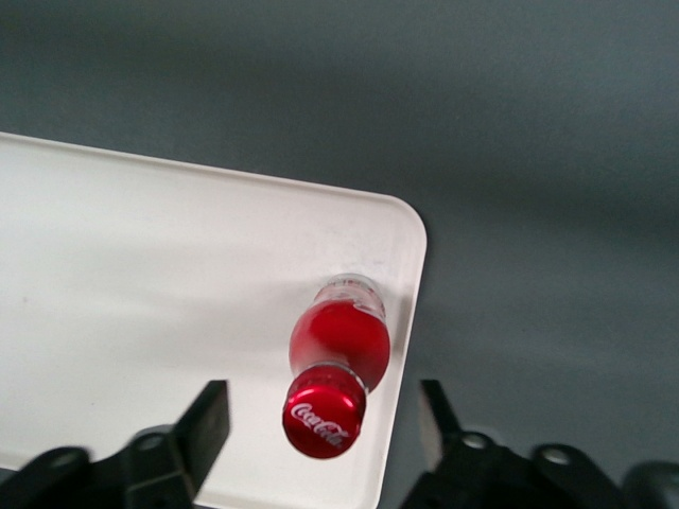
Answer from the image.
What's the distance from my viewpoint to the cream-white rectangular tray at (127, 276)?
Looks like 32.3 cm.
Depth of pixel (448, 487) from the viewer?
Estimated at 7.8 cm.
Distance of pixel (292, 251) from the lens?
Depth: 31.6 cm.
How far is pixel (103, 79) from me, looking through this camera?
The depth is 31.1 cm.
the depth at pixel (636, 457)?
It's about 31.9 cm away.
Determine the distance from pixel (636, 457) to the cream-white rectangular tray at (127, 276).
I'd say 42.7 cm.
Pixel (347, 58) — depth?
That's 30.3 cm.
